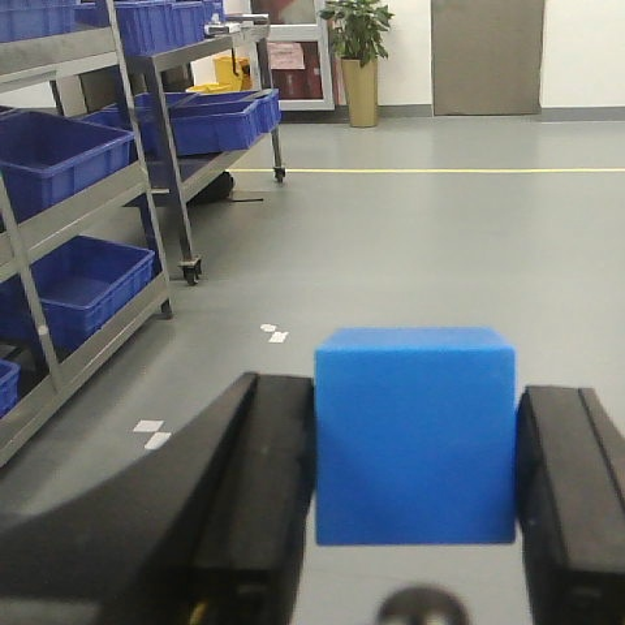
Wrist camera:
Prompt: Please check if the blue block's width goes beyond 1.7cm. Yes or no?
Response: Yes

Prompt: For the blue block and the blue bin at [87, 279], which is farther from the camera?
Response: The blue bin.

